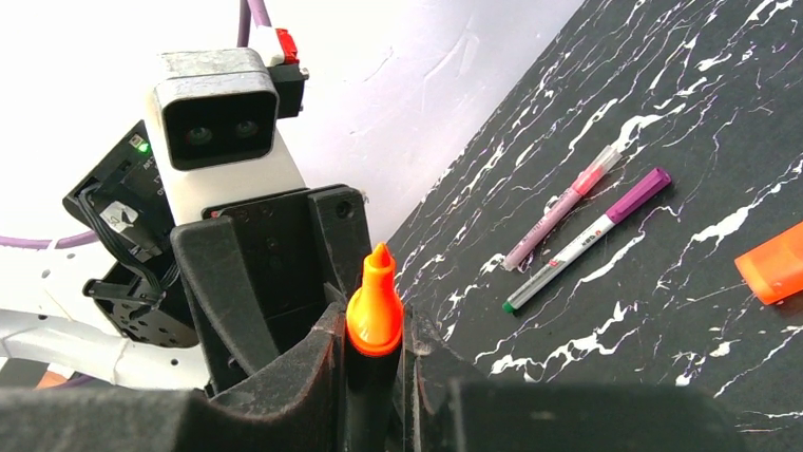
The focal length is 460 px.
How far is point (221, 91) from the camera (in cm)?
15.9
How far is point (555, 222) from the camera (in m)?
0.350
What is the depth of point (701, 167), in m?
0.266
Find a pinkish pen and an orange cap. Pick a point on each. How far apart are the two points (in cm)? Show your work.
Pinkish pen: at (607, 158), depth ≈ 33.1 cm
Orange cap: at (790, 263), depth ≈ 18.7 cm
Gap in the image plane ≈ 7.5 cm
Depth gap = 33.1 - 18.7 = 14.4 cm
Total distance = √(gap in the image plane² + depth gap²) = √(7.5² + 14.4²) = 16.2 cm
